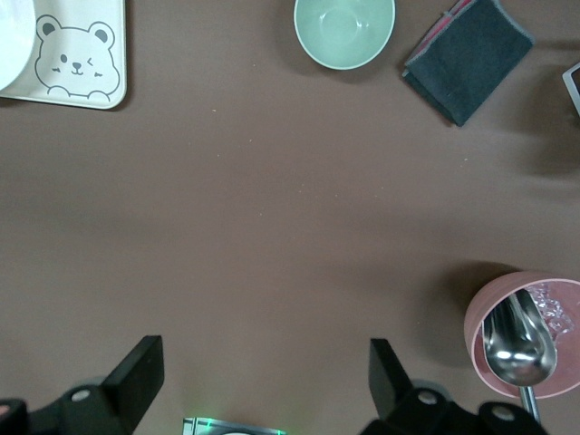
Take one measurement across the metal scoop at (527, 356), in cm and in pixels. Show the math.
Real size ≈ 9.4 cm
Edges: (495, 373), (553, 343)
Size in the image = sqrt((553 - 495)^2 + (373 - 343)^2) = 65 px
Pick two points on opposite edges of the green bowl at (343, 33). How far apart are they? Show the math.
Real size ≈ 11.4 cm
Edges: (297, 34), (390, 34)
Size in the image = 390 - 297 = 93 px
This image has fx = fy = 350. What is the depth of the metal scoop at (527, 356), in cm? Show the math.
Depth = focal length * real size / size in the image = 350 * 9.4 / 65 = 50.6 cm
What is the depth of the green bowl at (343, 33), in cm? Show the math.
Depth = focal length * real size / size in the image = 350 * 11.4 / 93 = 42.9 cm
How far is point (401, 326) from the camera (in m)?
0.59
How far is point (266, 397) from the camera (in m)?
0.64
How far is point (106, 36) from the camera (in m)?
0.47
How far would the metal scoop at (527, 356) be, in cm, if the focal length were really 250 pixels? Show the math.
Depth = focal length * real size / size in the image = 250 * 9.4 / 65 = 36.2 cm
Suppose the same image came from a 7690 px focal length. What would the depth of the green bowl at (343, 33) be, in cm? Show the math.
Depth = focal length * real size / size in the image = 7690 * 11.4 / 93 = 942.6 cm
